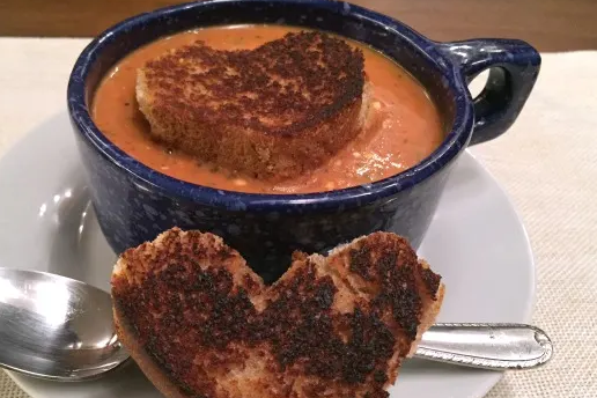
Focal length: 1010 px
**Can you tell how far the spot at (238,334) is from the camera, in inches? Round it.**
Close to 10 inches.

**Tell me how far it is between the blue ceramic mug at (307,213) and the metal spoon at (94,347). I need it in inches. Round it.**
The distance is about 3 inches.

**How far away from the viewer does the metal spoon at (94,347) sit, in inches? Round it.**
Somewhere near 11 inches.

**Can you tell how far the blue ceramic mug at (307,213) is from the camera, in inches? Round it.**
Looks like 11 inches.

